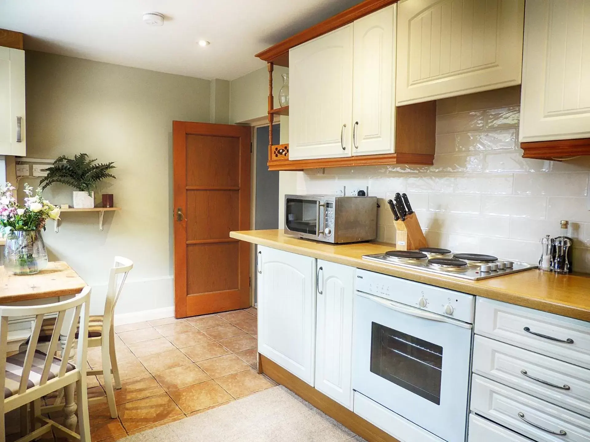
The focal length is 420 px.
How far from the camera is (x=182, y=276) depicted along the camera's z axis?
13.6 ft

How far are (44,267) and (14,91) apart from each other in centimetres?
157

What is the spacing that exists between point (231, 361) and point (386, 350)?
1577 mm

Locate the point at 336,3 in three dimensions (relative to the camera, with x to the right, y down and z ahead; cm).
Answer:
(26, -137, 263)

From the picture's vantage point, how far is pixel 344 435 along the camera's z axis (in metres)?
2.22

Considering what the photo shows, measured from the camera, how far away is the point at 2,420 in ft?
5.21

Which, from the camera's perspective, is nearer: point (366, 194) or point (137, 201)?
point (366, 194)

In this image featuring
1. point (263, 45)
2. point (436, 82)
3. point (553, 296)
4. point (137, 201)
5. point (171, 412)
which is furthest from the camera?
point (137, 201)

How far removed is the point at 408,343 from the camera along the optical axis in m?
1.85

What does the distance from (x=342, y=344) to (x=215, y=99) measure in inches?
124

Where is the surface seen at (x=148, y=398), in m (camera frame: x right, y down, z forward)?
(-0.91, 1.10, 2.60)

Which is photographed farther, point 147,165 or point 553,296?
point 147,165

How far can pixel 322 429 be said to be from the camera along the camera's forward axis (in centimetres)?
228

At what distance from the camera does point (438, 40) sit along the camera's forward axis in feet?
6.53

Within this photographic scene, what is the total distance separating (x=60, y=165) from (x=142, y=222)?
882 millimetres

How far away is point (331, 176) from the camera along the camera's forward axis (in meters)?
3.14

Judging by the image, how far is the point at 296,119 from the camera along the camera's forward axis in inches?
115

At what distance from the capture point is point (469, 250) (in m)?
2.23

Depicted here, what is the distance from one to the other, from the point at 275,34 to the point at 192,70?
50.8 inches

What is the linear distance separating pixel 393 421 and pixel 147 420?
53.7 inches

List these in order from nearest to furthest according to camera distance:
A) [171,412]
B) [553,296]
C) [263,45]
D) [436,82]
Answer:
[553,296]
[436,82]
[171,412]
[263,45]

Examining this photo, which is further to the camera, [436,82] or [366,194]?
[366,194]

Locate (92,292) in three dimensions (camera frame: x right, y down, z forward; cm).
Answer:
(-189, 67, 391)
